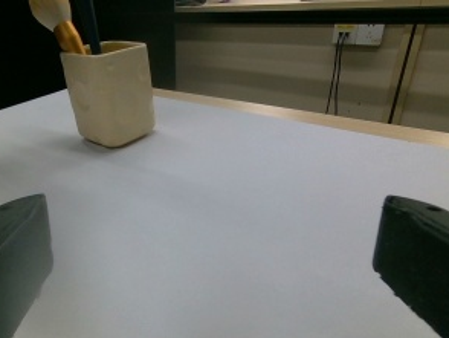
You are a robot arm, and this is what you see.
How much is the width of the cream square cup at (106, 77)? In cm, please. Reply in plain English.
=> For the cream square cup at (106, 77), the width is 9cm.
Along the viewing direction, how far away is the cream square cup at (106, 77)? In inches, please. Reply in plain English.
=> In camera coordinates, the cream square cup at (106, 77) has a depth of 14in.
